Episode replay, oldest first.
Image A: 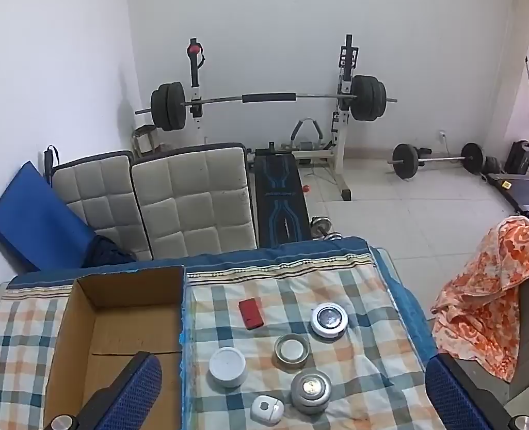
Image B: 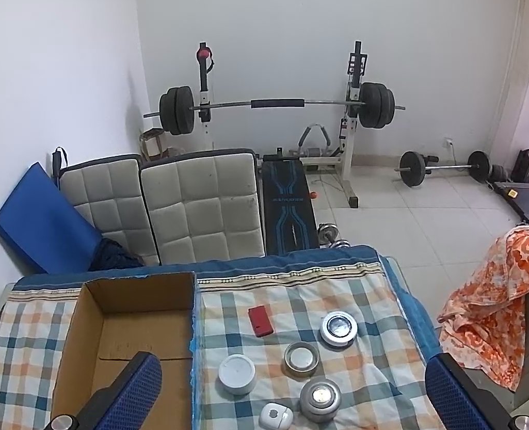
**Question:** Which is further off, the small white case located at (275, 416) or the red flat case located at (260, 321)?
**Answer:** the red flat case

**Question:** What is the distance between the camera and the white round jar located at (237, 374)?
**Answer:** approximately 519 mm

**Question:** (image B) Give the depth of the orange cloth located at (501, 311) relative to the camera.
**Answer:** approximately 797 mm

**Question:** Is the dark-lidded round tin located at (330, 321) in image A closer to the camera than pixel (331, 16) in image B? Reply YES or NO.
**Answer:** YES

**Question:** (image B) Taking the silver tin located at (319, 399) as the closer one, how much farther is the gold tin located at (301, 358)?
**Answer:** approximately 88 mm

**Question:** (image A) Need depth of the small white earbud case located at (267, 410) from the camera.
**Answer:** approximately 469 mm

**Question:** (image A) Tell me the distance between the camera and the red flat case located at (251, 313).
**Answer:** approximately 645 mm

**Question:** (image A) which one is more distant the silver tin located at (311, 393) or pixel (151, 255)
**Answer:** pixel (151, 255)

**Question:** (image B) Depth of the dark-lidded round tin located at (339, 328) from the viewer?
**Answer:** approximately 597 mm

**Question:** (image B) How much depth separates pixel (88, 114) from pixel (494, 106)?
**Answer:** approximately 870 mm

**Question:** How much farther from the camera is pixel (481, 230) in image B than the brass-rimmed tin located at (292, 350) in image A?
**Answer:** 1471 mm

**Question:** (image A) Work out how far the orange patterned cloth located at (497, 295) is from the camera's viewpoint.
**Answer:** approximately 799 mm

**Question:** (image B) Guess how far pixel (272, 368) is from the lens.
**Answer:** approximately 553 mm

